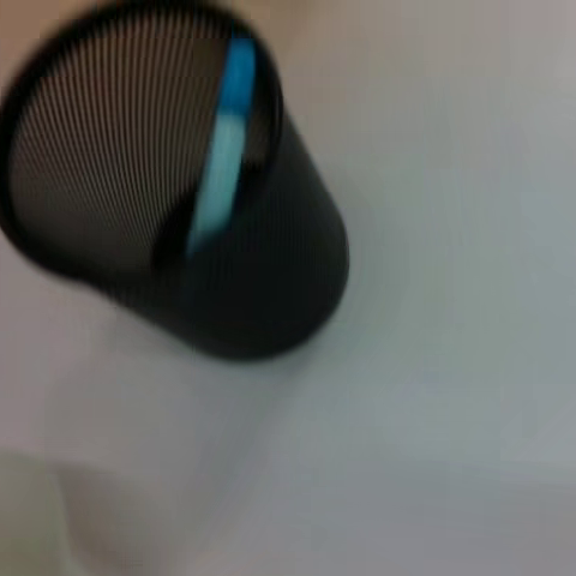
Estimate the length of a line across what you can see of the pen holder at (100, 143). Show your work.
True size ≈ 12.2 cm
Edge pixels: (17, 78), (347, 249)
Apparent size = √((347 - 17)² + (249 - 78)²) = 372 px
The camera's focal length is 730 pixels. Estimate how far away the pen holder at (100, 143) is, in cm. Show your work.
Distance = focal length · true size / apparent size = 730 · 12.2 / 372 = 23.9 cm
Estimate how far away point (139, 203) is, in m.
0.261
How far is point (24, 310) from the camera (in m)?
0.302
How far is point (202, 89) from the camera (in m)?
0.228
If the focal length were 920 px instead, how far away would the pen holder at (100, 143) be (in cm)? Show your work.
Distance = focal length · true size / apparent size = 920 · 12.2 / 372 = 30.2 cm
